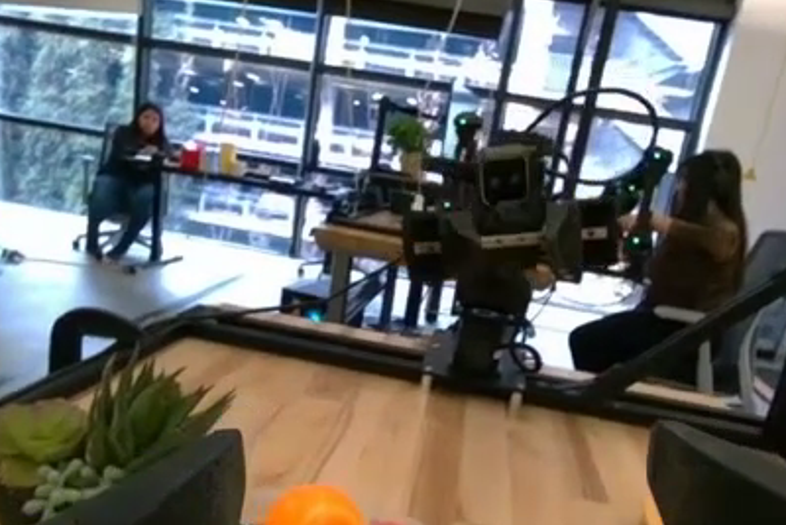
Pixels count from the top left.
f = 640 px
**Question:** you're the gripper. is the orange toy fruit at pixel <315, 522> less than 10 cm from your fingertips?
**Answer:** No

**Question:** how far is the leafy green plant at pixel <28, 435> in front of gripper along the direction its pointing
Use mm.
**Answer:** 219

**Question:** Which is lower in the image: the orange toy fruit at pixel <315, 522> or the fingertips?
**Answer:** The orange toy fruit at pixel <315, 522>

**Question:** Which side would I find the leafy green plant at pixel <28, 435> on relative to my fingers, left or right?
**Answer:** left

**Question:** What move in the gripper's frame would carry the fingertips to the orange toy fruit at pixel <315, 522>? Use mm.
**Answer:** left 44, down 125, forward 154

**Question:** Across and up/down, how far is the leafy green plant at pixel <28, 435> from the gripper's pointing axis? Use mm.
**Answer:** left 212, down 115

